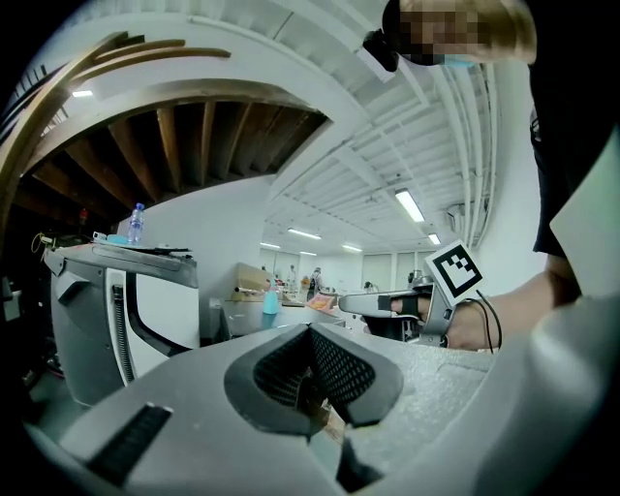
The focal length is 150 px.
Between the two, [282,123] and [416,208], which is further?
[416,208]

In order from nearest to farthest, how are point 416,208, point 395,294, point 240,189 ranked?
point 395,294 → point 240,189 → point 416,208

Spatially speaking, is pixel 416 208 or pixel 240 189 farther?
pixel 416 208

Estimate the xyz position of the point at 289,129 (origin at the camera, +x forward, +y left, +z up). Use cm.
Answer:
(120.8, 20.4, 119.4)

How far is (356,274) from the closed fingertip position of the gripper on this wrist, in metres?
5.723

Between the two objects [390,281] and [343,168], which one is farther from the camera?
[390,281]

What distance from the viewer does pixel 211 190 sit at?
1606 mm

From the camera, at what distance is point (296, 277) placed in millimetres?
5317

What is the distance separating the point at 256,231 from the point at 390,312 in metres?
2.133

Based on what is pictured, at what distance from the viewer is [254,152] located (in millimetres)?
1382

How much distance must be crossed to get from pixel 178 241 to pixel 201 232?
0.291 metres

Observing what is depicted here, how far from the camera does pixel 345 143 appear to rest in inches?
51.23

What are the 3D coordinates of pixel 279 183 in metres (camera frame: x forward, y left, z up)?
(2.185, 0.481, 1.039)

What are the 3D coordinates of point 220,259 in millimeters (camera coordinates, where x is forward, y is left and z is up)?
(1691, 1143, -138)

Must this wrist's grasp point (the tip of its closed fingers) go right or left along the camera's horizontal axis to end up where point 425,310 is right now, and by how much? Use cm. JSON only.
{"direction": "right", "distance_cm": 13.5}

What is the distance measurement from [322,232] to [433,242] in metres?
3.844

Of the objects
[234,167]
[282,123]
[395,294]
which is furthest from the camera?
[234,167]

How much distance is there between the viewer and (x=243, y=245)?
192.4 cm

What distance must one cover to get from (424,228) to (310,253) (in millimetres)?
3951

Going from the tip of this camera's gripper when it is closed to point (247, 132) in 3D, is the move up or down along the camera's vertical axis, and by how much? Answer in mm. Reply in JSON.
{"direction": "up", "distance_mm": 1150}

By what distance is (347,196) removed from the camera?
2.797 metres

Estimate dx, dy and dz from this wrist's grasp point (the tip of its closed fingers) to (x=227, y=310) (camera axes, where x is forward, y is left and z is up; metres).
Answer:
(0.569, 0.446, -0.278)

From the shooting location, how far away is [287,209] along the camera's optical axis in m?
3.700

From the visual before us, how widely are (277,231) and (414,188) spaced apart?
13.455 feet

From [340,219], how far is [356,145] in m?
2.436

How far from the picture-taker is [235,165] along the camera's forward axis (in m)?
1.587

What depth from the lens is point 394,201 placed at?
2281mm
